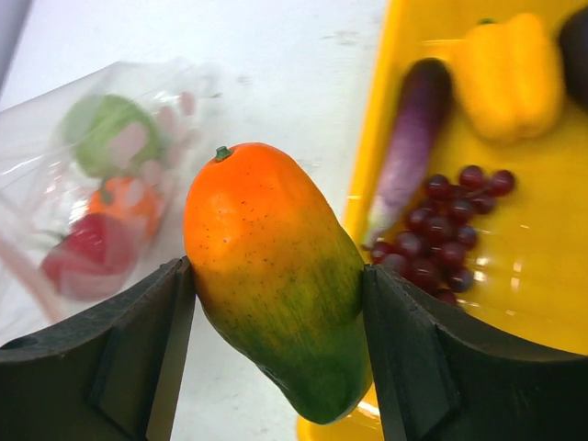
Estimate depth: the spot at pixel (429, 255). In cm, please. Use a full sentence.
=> The distance between the lens and the spot at pixel (429, 255) is 28.7 cm.
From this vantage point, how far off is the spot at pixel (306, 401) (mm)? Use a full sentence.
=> The spot at pixel (306, 401) appears at a camera distance of 136 mm.
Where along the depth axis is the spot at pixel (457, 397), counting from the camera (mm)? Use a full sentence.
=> Measured from the camera, the spot at pixel (457, 397) is 69 mm away.
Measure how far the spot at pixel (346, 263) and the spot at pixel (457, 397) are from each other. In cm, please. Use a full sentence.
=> Taking depth into account, the spot at pixel (346, 263) and the spot at pixel (457, 397) are 7.0 cm apart.
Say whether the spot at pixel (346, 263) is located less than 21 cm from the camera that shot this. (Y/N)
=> Y
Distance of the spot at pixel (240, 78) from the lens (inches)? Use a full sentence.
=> The spot at pixel (240, 78) appears at a camera distance of 17.8 in.
